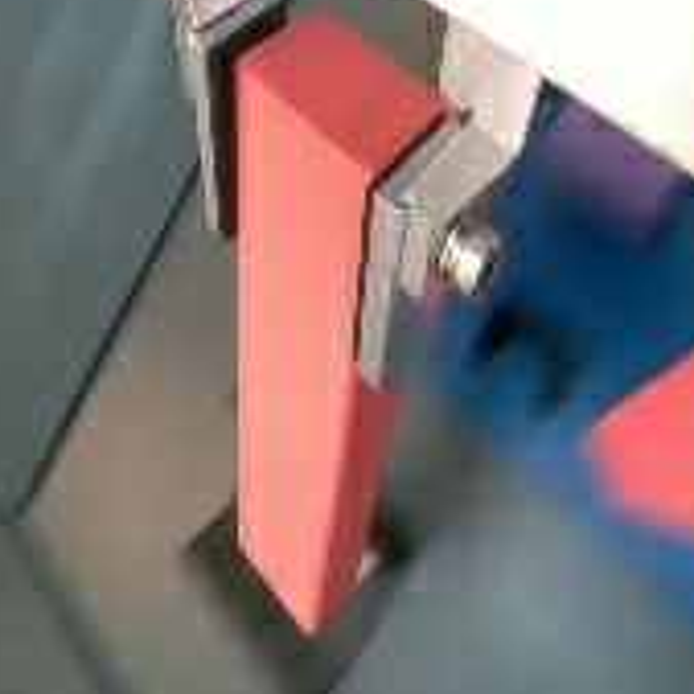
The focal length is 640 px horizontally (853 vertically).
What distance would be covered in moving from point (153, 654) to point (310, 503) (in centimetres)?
33.3

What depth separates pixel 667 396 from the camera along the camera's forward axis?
0.28 metres

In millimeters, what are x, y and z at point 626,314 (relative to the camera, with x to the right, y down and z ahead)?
(139, -12, 336)

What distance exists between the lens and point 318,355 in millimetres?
160

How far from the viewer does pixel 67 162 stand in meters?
0.47

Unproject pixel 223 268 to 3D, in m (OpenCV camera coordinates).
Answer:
(-0.094, -0.044, 0.482)

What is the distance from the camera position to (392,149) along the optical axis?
4.73 inches

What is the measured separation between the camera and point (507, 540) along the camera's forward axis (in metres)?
0.39

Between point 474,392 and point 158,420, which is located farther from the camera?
point 158,420

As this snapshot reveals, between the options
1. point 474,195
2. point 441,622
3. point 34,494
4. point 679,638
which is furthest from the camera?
point 34,494

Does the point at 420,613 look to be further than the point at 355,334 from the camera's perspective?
Yes

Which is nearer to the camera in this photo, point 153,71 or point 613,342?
point 613,342

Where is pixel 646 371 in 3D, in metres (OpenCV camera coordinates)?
(0.146, 0.010, 0.329)

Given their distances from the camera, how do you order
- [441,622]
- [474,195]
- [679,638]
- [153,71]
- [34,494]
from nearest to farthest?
1. [474,195]
2. [679,638]
3. [441,622]
4. [153,71]
5. [34,494]

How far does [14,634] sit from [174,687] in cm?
13.9

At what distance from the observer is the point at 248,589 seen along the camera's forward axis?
1.396 ft

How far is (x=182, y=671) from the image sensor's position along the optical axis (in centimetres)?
45.8

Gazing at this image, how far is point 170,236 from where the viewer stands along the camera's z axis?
0.50 metres

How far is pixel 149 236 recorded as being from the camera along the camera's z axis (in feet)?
1.63

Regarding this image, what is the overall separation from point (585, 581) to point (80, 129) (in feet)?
1.35

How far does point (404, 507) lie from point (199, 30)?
0.32 metres

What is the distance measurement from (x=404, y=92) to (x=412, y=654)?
0.33m

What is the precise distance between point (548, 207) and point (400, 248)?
0.26 metres
